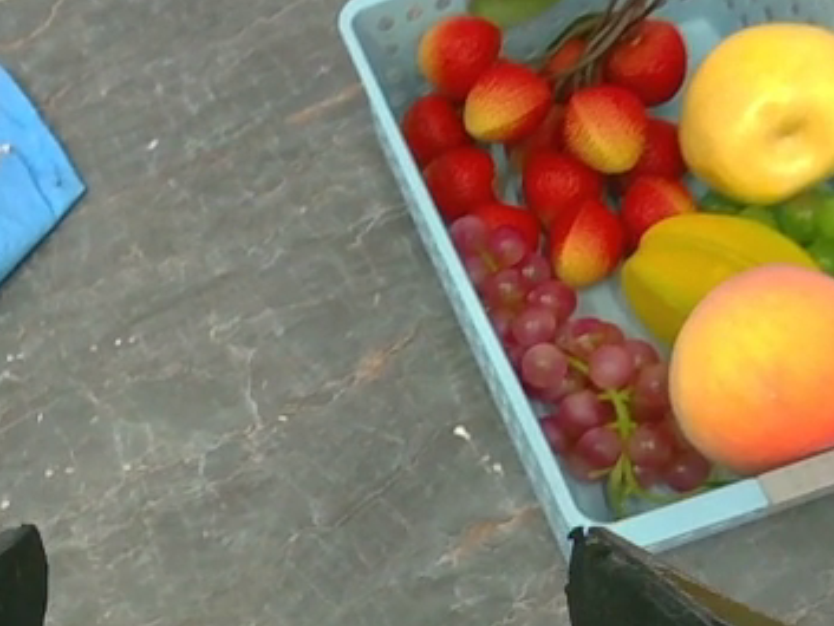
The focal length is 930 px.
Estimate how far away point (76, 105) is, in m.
0.560
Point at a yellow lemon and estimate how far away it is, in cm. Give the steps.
Position in the image: (778, 107)
Edge pixels: (777, 24), (777, 199)
Size in pixels = 199 - 24 = 175 px
Real size ≈ 7.1 cm
Distance from the camera = focal length × real size / size in pixels = 930 × 7.1 / 175 = 37.7 cm
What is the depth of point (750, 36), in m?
0.381
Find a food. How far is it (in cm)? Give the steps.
Position in the image: (790, 374)
Edge pixels: (748, 270), (812, 455)
Size in pixels = √((812 - 748)² + (455 - 270)²) = 196 px
Real size ≈ 6.9 cm
Distance from the camera = focal length × real size / size in pixels = 930 × 6.9 / 196 = 32.7 cm
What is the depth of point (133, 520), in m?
0.439
